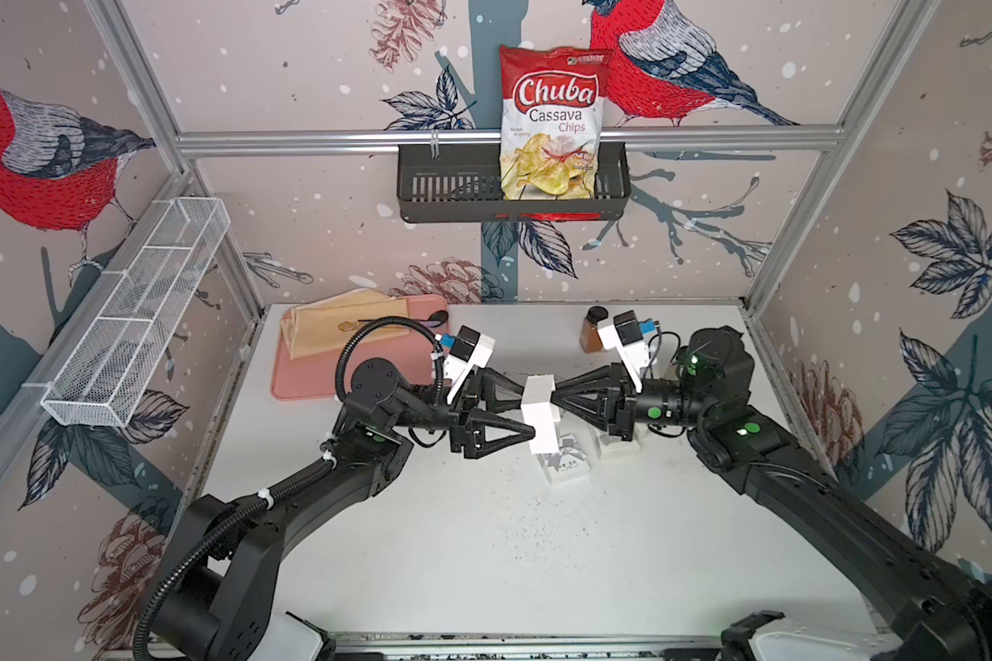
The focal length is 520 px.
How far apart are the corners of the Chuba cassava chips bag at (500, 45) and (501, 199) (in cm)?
23.8
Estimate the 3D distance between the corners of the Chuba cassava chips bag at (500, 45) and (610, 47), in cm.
17.9
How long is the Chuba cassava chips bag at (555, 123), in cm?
23.8
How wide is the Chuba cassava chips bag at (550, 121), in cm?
16.7
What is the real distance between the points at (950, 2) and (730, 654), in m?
0.955
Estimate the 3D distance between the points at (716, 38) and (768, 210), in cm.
37.9
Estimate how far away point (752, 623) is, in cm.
67.0
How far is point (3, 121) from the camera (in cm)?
63.2
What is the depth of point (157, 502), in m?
0.911
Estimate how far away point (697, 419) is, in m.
0.587
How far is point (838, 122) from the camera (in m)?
0.929
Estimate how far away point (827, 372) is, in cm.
101.5
